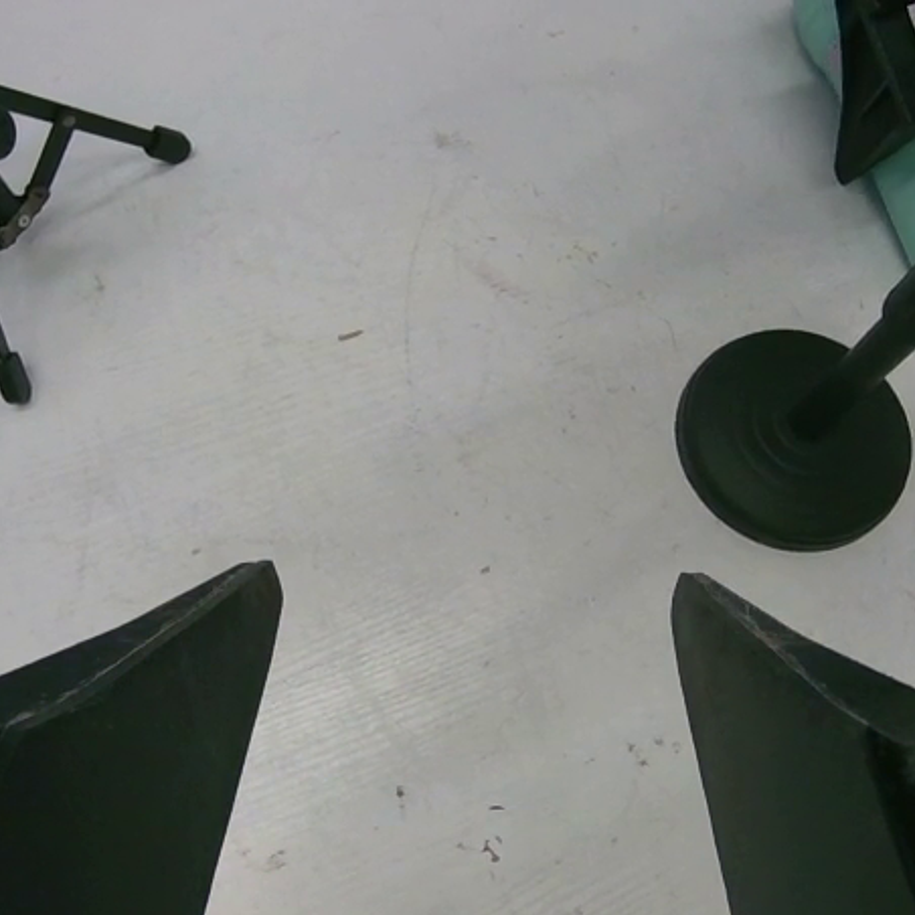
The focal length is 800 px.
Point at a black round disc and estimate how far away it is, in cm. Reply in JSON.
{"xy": [796, 494], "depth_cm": 35.6}
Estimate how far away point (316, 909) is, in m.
0.300
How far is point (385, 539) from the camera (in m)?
0.350
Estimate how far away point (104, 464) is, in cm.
35.3
